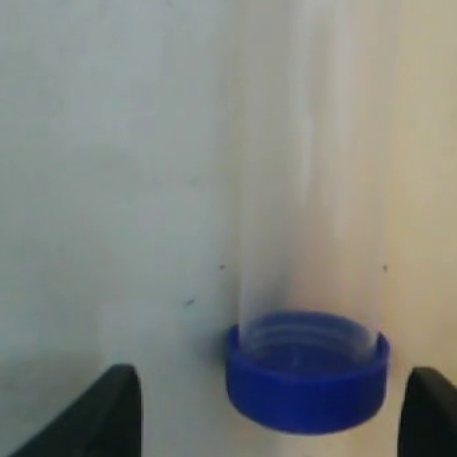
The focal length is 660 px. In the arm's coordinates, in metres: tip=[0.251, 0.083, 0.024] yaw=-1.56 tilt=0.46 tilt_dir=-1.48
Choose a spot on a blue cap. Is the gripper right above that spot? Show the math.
Blue cap: pixel (304, 387)
Where the gripper would land: (277, 416)
Offset right in the picture ≈ 0.003 m
Offset up in the picture ≈ 0.008 m
Picture right, in the arm's axes = (cos(yaw), sin(yaw)) = (cos(-1.56), sin(-1.56)) = (0.011, -1.000)
Picture up, in the arm's axes = (-sin(yaw), cos(yaw)) = (1.000, 0.011)
Move = offset right × picture right + offset up × picture up = 0.003 × (0.011, -1.000) + 0.008 × (1.000, 0.011) = (0.008, -0.003) m
Goal = tip + move = (0.251, 0.083) + (0.008, -0.003) = (0.259, 0.080) m
Distance to move = √(0.008² + (-0.003)²) = 0.009 m
Lined up (within 0.02 m)? 0.009 < 0.02, so yes
